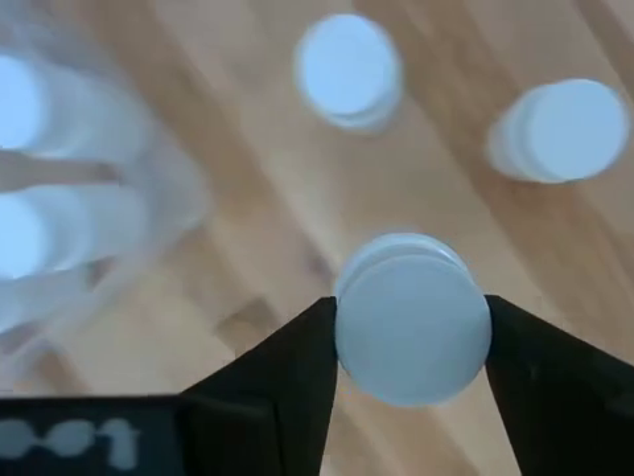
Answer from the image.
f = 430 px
[INFO] forward gap from the gripper tips along the gripper's pointing direction to the bottle at (559,136): 59 millimeters
[INFO] in-hand camera vertical offset from the tool axis to the bottle at (559,136): Up by 39 millimeters
[INFO] side offset from the gripper to the bottle at (559,136): Right by 55 millimeters
